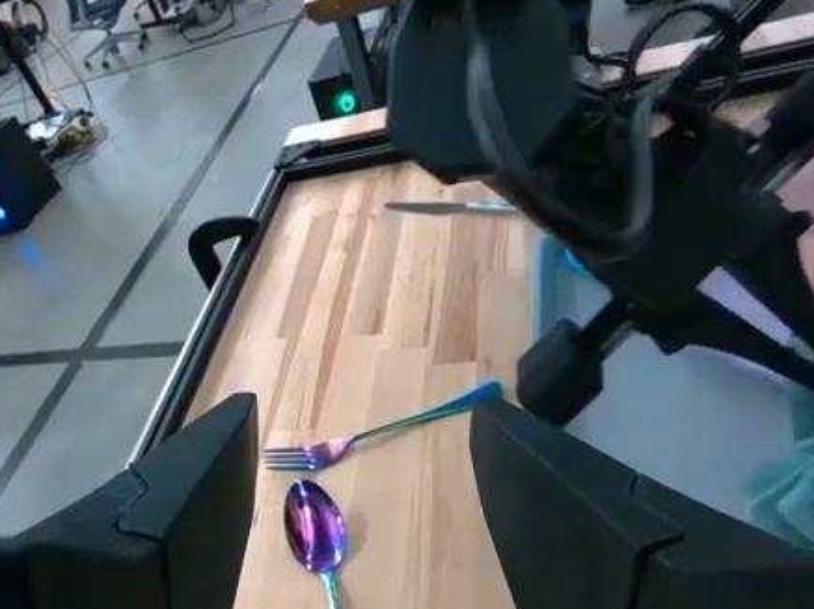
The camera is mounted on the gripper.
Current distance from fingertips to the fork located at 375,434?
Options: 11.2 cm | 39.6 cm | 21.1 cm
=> 39.6 cm
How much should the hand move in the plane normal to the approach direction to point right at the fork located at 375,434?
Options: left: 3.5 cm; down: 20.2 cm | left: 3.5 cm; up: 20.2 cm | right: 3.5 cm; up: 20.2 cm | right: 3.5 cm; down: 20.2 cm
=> right: 3.5 cm; down: 20.2 cm
